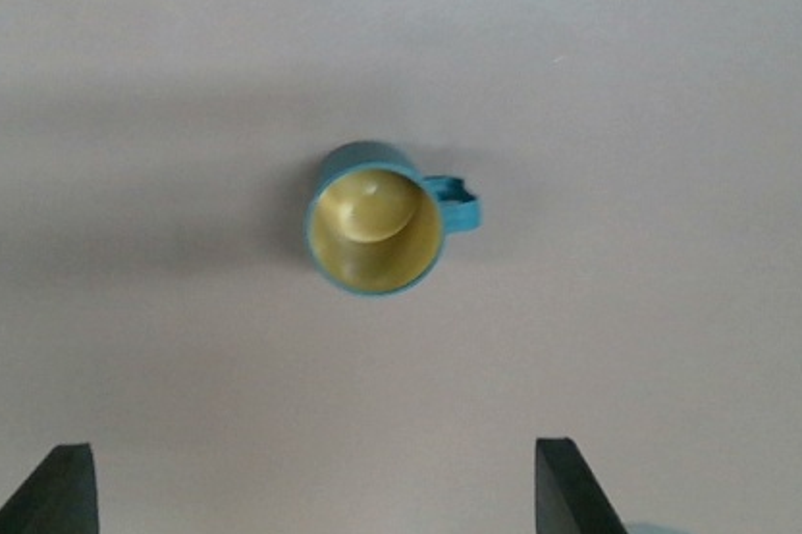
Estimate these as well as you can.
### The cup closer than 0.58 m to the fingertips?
Yes

